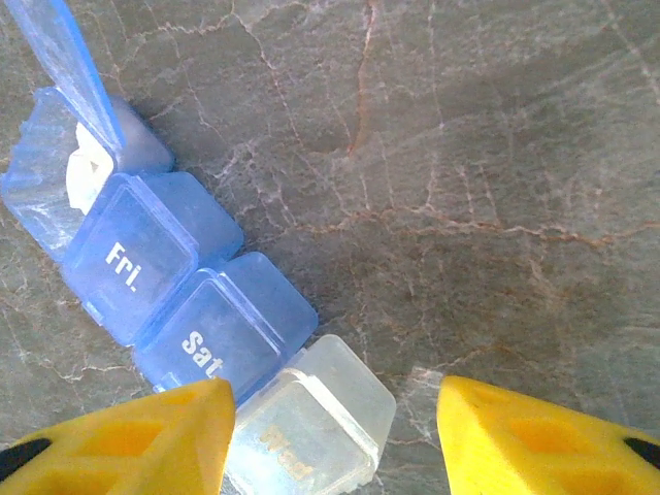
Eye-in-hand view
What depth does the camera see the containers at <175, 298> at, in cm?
Roughly 9 cm.
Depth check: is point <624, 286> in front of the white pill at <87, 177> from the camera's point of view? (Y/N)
Y.
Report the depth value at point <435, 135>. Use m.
I'd estimate 0.08 m.
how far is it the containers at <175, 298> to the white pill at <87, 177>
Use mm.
About 39 mm, straight-line.
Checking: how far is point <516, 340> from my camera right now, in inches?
It's about 3 in away.
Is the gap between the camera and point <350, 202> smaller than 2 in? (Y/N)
N.
